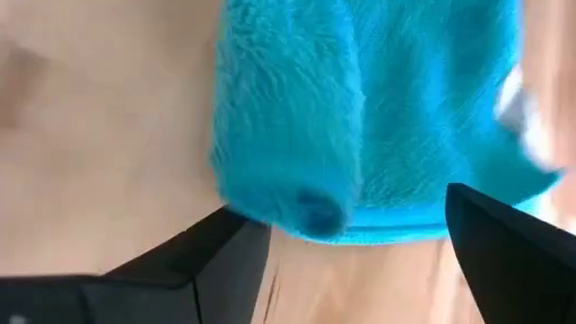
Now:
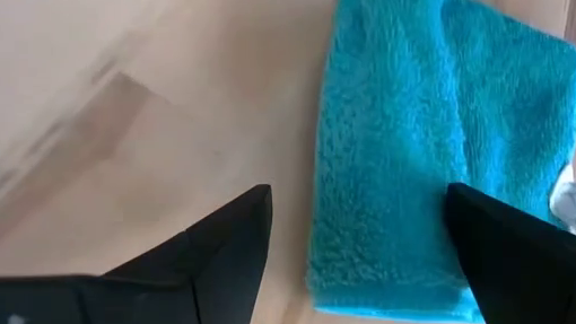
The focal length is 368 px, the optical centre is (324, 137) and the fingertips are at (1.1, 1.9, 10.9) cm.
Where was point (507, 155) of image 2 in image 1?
[447, 72]
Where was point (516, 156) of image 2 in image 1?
[457, 72]
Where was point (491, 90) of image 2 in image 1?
[423, 10]
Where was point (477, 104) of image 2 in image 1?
[408, 27]
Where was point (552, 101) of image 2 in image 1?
[488, 10]
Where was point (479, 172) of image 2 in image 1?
[416, 94]
